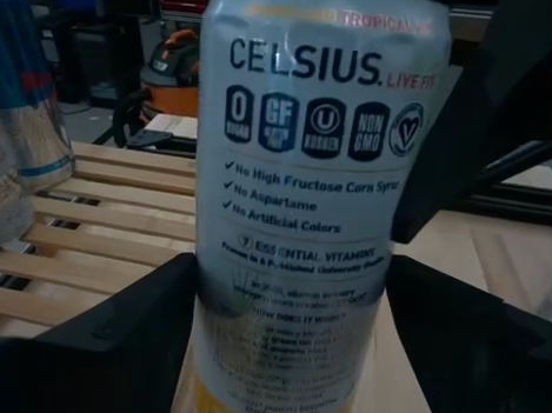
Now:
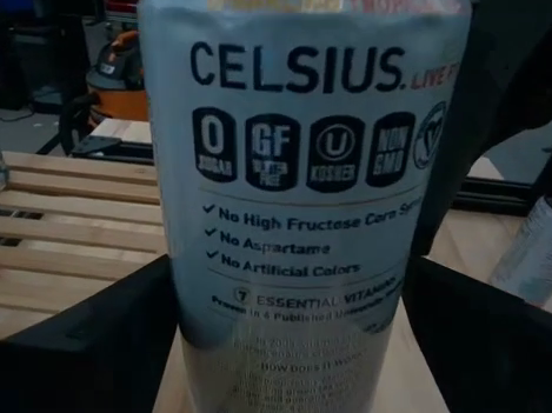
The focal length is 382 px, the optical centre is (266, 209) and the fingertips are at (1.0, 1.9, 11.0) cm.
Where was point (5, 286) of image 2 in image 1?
[65, 266]
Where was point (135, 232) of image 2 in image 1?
[182, 222]
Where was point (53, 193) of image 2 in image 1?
[112, 182]
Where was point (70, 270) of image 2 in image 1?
[121, 254]
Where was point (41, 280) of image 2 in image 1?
[96, 262]
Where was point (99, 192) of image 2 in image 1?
[152, 183]
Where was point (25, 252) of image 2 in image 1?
[83, 235]
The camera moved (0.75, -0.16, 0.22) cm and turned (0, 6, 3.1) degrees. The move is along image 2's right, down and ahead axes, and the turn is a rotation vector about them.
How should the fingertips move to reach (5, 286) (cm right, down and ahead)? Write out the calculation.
Same point in image 1: (65, 266)
Lens distortion: small, but the parallax is too slight for a reliable depth
Depth ≈ 21.3 cm
Right of the camera ≈ -14.7 cm
Down from the camera ≈ 4.4 cm
From the fingertips = (right, down, depth) - fingertips = (-14.7, 4.4, 21.3) - (1.0, 1.9, 11.0) = (-15.7, 2.5, 10.3) cm
Would the fingertips close on that exact spot? no
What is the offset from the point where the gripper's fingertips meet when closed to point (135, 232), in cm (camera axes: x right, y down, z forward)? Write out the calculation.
Same point in image 1: (182, 222)
Lens distortion: small
Without the rotation = (182, 222) rotated by (0, -6, -3.1) degrees = (140, 228)
Disparity in x = 140 - 135 = 5 px, too small to triangulate
Depth ≈ 25.8 cm
Right of the camera = (x - centre x) × depth / focal length = (135 - 266) × 25.8 / 382 = -8.8 cm
Down from the camera = (y - centre y) × depth / focal length = (232 - 209) × 25.8 / 382 = 1.6 cm
From the fingertips = (right, down, depth) - fingertips = (-8.8, 1.6, 25.8) - (1.0, 1.9, 11.0) = (-9.8, -0.3, 14.8) cm
Would the fingertips close on that exact spot? no
